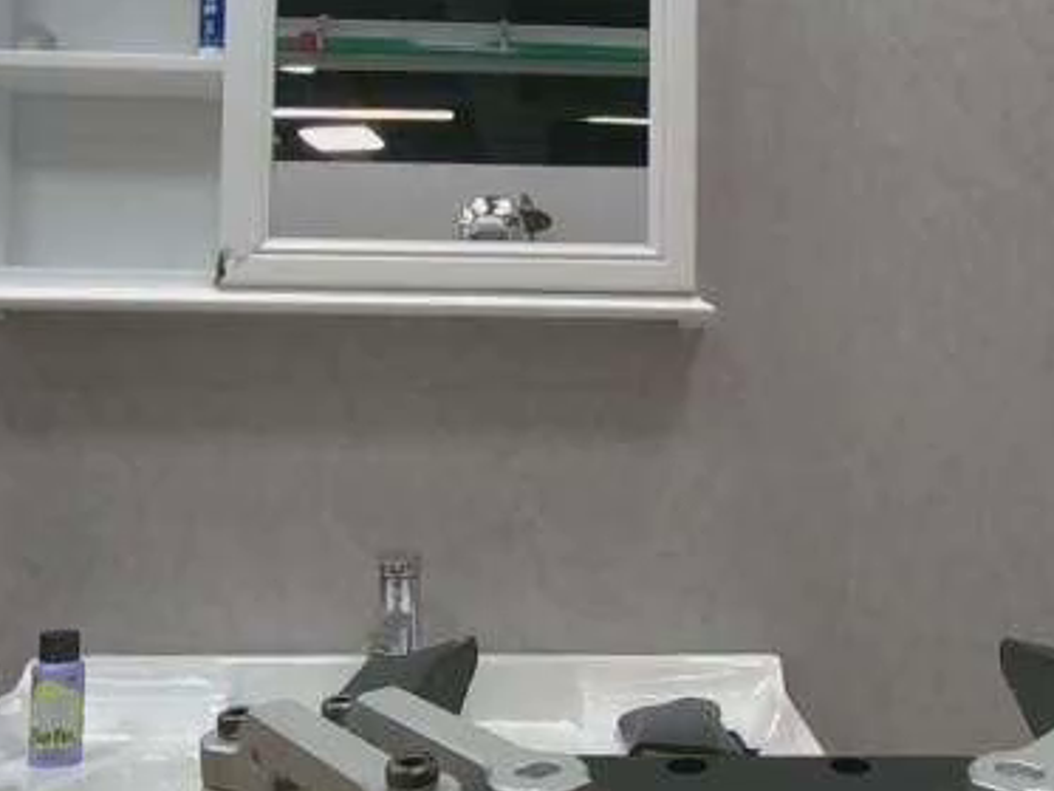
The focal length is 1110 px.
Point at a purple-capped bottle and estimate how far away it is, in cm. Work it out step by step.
Location: (55, 699)
Edges: (56, 631), (56, 766)
Span in pixels = 766 - 631 = 135 px
Physical span ≈ 12.2 cm
Distance = focal length × physical span / span in pixels = 1110 × 12.2 / 135 = 100.3 cm
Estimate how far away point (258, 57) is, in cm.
109.7
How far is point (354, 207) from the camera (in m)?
1.133
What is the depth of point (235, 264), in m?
1.083
